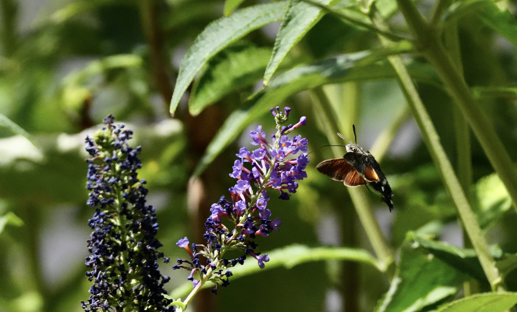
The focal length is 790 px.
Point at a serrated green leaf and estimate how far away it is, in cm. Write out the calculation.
Location: (298, 85)
Opposite edges: (195, 169), (397, 51)
Apparent size = sqrt((397 - 195)^2 + (169 - 51)^2) = 234 px
Physical size ≈ 14.3 cm
Depth = focal length * physical size / apparent size = 790 * 14.3 / 234 = 48.3 cm
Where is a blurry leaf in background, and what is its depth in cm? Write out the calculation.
Location: (288, 262)
Opposite edges: (170, 293), (367, 251)
Apparent size = sqrt((367 - 170)^2 + (293 - 251)^2) = 201 px
Physical size ≈ 13.5 cm
Depth = focal length * physical size / apparent size = 790 * 13.5 / 201 = 53.1 cm
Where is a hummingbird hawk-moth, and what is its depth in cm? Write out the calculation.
Location: (358, 170)
Opposite edges: (327, 159), (392, 193)
Apparent size = sqrt((392 - 327)^2 + (193 - 159)^2) = 73 px
Physical size ≈ 4.2 cm
Depth = focal length * physical size / apparent size = 790 * 4.2 / 73 = 45.5 cm
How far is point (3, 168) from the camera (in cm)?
61.0
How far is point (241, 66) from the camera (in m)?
0.538
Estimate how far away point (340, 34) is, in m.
0.543
